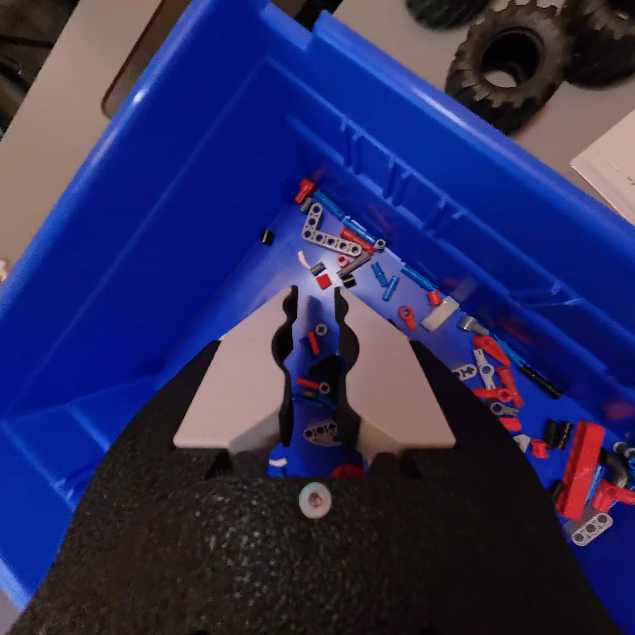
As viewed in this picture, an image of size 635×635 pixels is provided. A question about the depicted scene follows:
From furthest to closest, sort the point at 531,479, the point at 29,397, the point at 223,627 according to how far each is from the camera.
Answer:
1. the point at 29,397
2. the point at 531,479
3. the point at 223,627

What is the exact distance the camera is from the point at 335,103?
95 millimetres

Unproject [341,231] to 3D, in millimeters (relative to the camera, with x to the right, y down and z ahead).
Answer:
(15, -56, 173)

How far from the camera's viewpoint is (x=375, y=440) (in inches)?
2.66

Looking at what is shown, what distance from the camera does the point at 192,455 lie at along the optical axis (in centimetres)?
6.1

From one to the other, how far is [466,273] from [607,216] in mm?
59

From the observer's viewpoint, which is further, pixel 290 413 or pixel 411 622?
pixel 290 413

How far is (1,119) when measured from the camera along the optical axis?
110.4 centimetres

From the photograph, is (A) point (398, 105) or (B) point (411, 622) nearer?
(B) point (411, 622)

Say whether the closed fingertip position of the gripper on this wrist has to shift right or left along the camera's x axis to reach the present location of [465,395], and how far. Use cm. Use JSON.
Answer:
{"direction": "right", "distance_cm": 4.2}

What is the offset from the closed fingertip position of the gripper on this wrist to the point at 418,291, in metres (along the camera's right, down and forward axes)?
(0.063, -0.002, 0.013)

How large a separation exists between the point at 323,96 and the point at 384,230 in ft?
0.230

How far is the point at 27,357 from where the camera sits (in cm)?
11.5

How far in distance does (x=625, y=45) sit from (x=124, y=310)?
0.277 meters

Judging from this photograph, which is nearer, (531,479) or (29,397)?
(531,479)

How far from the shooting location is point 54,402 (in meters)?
0.144

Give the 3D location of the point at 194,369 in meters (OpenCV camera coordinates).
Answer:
(-0.038, 0.016, 0.084)

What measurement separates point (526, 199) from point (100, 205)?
0.447 feet

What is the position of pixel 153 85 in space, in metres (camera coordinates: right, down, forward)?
(-0.051, -0.073, 0.083)

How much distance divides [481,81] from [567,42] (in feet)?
0.129

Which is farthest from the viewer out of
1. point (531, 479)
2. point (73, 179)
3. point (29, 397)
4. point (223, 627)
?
point (29, 397)

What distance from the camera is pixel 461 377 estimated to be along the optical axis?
15.6 centimetres

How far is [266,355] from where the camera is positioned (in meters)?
0.089

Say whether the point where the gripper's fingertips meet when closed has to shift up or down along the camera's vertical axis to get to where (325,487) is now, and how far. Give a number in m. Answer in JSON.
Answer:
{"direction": "down", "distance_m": 0.048}

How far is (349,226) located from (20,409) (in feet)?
0.649

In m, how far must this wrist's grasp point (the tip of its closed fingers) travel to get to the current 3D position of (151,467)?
0.111

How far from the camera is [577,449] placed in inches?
5.83
